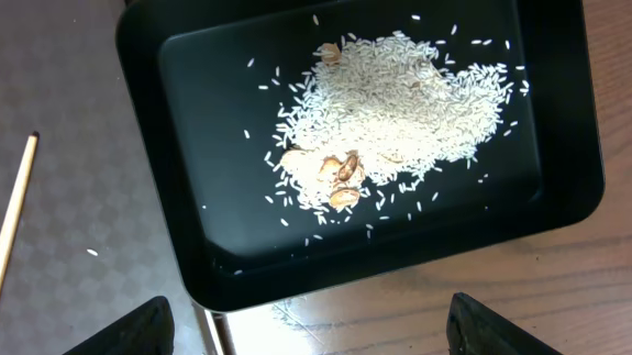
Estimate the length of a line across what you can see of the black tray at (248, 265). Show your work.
Real size ≈ 28.0 cm
Edges: (149, 160), (593, 103)
Apparent size = √((593 - 149)² + (160 - 103)²) = 448 px
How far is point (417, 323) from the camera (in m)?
0.271
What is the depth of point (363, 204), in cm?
25.4
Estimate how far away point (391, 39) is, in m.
0.243
